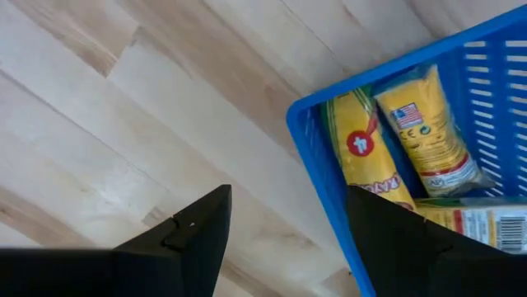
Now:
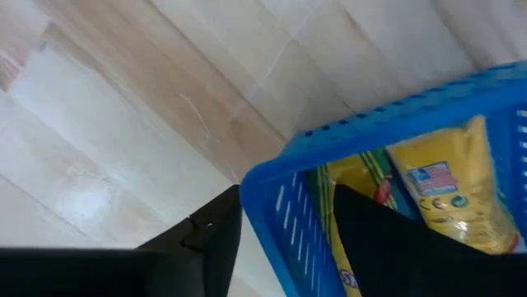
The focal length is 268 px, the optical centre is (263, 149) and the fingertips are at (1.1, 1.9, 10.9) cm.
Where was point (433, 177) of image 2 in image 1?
[407, 115]
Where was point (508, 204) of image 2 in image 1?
[462, 135]
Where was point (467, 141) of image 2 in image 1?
[427, 87]
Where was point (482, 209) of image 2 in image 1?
[440, 134]
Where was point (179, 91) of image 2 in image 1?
[230, 69]
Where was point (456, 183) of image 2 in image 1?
[422, 117]
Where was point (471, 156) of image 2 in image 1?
[430, 97]
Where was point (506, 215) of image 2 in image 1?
[460, 141]
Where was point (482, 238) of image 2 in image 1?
[442, 155]
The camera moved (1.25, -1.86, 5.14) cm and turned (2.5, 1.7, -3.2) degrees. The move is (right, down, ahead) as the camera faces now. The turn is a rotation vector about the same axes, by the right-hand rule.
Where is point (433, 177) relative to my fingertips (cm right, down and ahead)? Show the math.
In image 1: (407, 115)
Lens distortion: small
With the camera's turn undone = (407, 115) rotated by (-2.5, -1.7, 3.2) degrees = (398, 135)
Shift in y = 135 − 177 = -42 px
Pixels from centre = 135 − 149 = -14 px
Depth = (focal length × move down − pixels from centre × move ahead) / shift = (268 × (-1.86) − (-14) × 5.14) / (-42) = (-498.48 − (-71.96)) / (-42) = -426.52 / (-42) = 10.2 cm
Right of the camera = (x − centre x) × depth / focal length = (433 − 263) × 10.2 / 268 = 6.5 cm
Down from the camera = (y − centre y) × depth / focal length = (177 − 149) × 10.2 / 268 = 1.1 cm
Offset = (right, down, depth) − fingertips = (6.5, 1.1, 10.2) − (1.1, 1.9, 10.9) = (5.4, -0.8, -0.7) cm
Would closing now pinch that exact spot? no
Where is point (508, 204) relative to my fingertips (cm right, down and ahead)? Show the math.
In image 1: (462, 135)
Lens distortion: small
With the camera's turn undone = (462, 135) rotated by (-2.5, -1.7, 3.2) degrees = (450, 158)
Shift in x = 450 − 508 = -58 px
Pixels from centre = 450 − 263 = 187 px
Depth = (focal length × move right − pixels from centre × move ahead) / shift = (268 × 1.25 − 187 × 5.14) / (-58) = (335 − 961.18) / (-58) = -626.18 / (-58) = 10.8 cm
Right of the camera = (x − centre x) × depth / focal length = (508 − 263) × 10.8 / 268 = 9.9 cm
Down from the camera = (y − centre y) × depth / focal length = (204 − 149) × 10.8 / 268 = 2.2 cm
Offset = (right, down, depth) − fingertips = (9.9, 2.2, 10.8) − (1.1, 1.9, 10.9) = (8.8, 0.3, -0.1) cm
Would closing now pinch that exact spot? no
